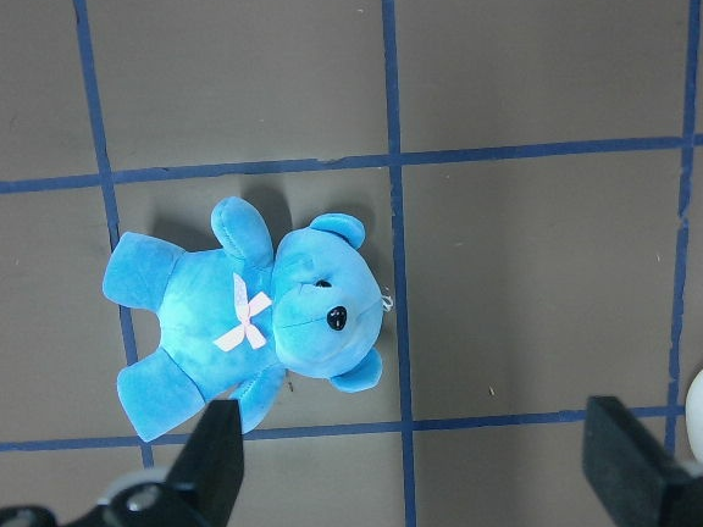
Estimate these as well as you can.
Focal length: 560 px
Input: Depth of pixel <691, 282> from the viewer?
[a] 14.2 cm
[b] 47.0 cm
[c] 25.9 cm
Output: [b] 47.0 cm
Input: What distance is pixel <51, 214> from the camera at?
[a] 47.3 cm
[b] 19.9 cm
[c] 30.7 cm
Output: [a] 47.3 cm
Input: Could you estimate how far pixel <38, 297> is from the camera?
[a] 48.2 cm
[b] 162.9 cm
[c] 88.6 cm
Output: [a] 48.2 cm
Input: Tell me the distance from the viewpoint to pixel <508, 44>.
[a] 179.5 cm
[b] 44.8 cm
[c] 113.0 cm
[d] 71.1 cm
Output: [b] 44.8 cm
Input: Compute the norm of the vector from pixel <38, 297> to pixel <214, 198>.
[a] 17.3 cm
[b] 6.2 cm
[c] 28.9 cm
[d] 10.3 cm
Output: [a] 17.3 cm
Input: Tell me how far it is between pixel <51, 214> and pixel <396, 426>.
[a] 34.0 cm
[b] 111.1 cm
[c] 201.0 cm
[d] 61.5 cm
Output: [a] 34.0 cm
